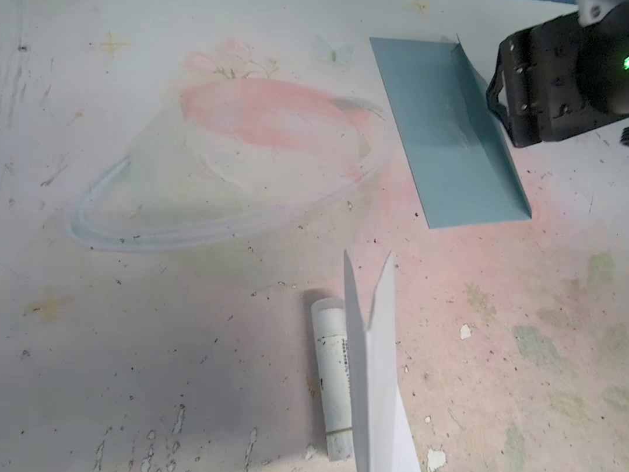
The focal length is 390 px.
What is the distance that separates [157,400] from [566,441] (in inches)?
11.59

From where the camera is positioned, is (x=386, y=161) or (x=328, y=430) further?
(x=386, y=161)

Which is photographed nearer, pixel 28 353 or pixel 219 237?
pixel 28 353

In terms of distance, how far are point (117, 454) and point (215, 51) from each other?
1.048 ft

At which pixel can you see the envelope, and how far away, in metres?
[442, 144], 0.386 metres

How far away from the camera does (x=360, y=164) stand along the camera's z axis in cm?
36.0

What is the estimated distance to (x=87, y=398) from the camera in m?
0.247

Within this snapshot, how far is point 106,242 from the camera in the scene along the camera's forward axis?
295mm

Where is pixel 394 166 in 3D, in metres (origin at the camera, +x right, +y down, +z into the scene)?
(0.076, -0.057, 0.364)

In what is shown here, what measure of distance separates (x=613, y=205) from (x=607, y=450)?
24.3cm

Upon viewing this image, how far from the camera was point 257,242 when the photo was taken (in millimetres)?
309

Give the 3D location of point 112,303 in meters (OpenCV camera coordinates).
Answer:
(-0.129, 0.043, 0.275)

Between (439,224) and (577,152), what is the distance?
214mm

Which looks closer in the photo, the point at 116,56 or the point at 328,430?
the point at 328,430

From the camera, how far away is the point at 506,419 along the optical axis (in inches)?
10.45

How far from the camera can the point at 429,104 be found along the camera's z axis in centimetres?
41.0

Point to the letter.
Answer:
(378, 387)

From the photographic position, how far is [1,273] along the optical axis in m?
0.277

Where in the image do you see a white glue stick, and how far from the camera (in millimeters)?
[331,381], 242 millimeters

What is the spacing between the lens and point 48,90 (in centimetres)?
34.9
